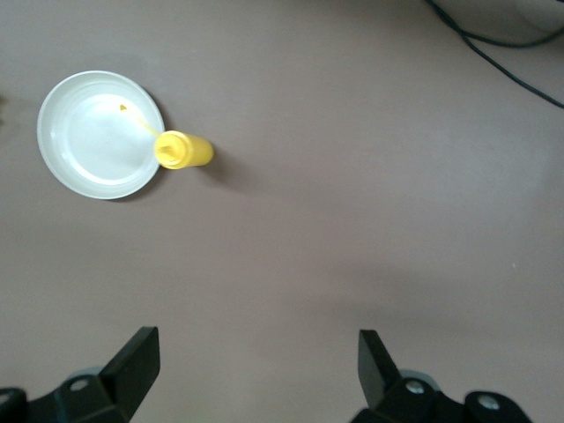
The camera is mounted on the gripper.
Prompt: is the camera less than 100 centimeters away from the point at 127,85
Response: yes

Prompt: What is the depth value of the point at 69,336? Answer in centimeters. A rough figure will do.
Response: about 61 centimeters

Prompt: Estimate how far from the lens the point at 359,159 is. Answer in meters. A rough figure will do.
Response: about 0.56 meters

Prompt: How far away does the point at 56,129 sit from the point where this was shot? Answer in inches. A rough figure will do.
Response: about 21 inches

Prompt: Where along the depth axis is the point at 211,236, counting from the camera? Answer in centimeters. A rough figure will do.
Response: about 58 centimeters

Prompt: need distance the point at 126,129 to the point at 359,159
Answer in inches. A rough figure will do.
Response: about 15 inches

